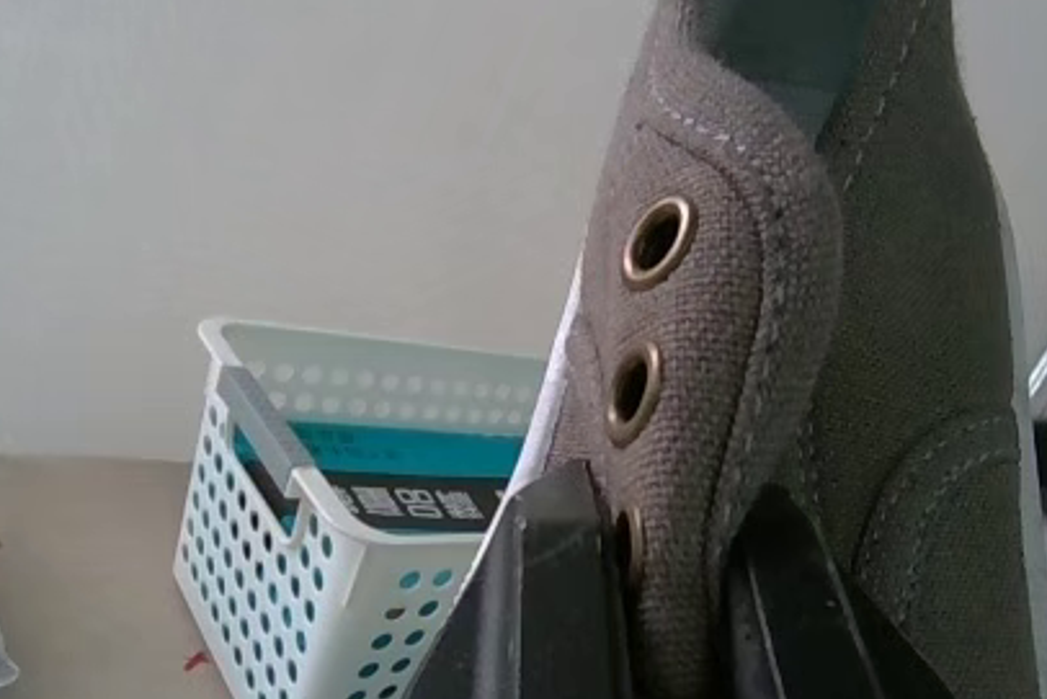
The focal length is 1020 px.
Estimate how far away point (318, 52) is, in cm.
55.0
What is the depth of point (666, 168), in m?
0.09
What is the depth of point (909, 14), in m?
0.10
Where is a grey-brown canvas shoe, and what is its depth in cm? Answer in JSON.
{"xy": [792, 315], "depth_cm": 7.5}
